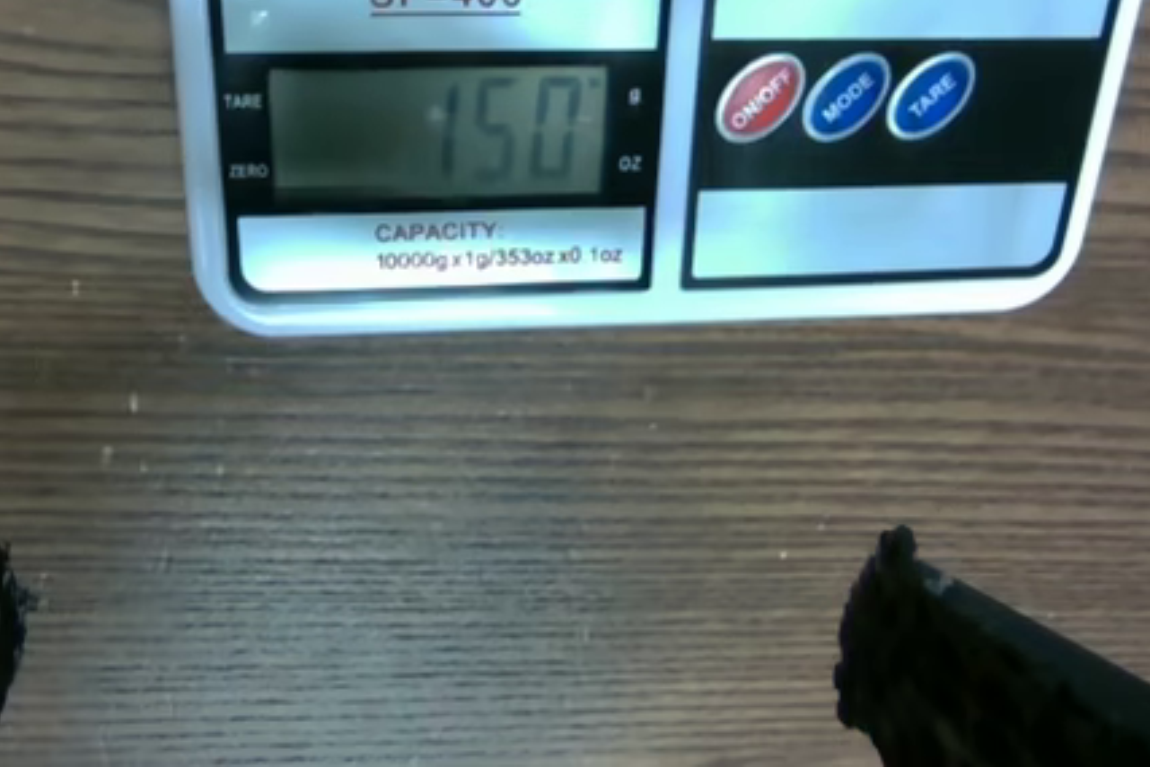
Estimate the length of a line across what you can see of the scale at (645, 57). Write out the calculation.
Real size ~ 15.1 cm
Edges: (176, 67), (1124, 67)
Size in pixels = 1124 - 176 = 948 px
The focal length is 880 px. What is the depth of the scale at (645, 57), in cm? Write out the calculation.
Depth = focal length * real size / size in pixels = 880 * 15.1 / 948 = 14.0 cm
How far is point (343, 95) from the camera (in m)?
0.131
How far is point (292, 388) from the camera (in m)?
0.158
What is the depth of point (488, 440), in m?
0.164
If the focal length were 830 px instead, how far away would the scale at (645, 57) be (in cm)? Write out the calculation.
Depth = focal length * real size / size in pixels = 830 * 15.1 / 948 = 13.2 cm
